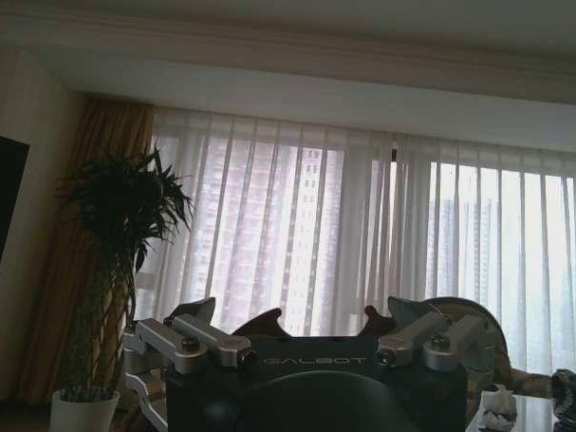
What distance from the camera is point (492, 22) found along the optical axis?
1900 mm

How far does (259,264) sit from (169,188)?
936mm

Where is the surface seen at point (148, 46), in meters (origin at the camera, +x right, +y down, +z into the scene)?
(-0.807, -0.984, 2.144)

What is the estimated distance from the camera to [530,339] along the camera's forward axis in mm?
2716

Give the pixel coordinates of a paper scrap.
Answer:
(498, 408)

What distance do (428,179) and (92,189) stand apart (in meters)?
2.376

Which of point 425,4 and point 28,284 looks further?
point 28,284

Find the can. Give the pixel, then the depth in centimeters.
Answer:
(568,394), 74.5 centimeters

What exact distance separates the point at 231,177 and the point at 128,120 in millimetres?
882

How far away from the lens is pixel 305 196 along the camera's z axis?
289.1 cm

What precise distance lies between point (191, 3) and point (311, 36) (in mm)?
682

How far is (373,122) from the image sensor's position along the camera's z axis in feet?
8.853

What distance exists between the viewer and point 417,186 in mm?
2951

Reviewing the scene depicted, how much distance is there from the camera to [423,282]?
2.808 m

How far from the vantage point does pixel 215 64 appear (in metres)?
2.143

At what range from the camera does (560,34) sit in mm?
1939

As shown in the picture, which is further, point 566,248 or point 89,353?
point 566,248

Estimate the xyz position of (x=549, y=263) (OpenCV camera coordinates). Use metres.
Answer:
(1.987, 0.360, 2.838)

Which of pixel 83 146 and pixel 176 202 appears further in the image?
pixel 83 146
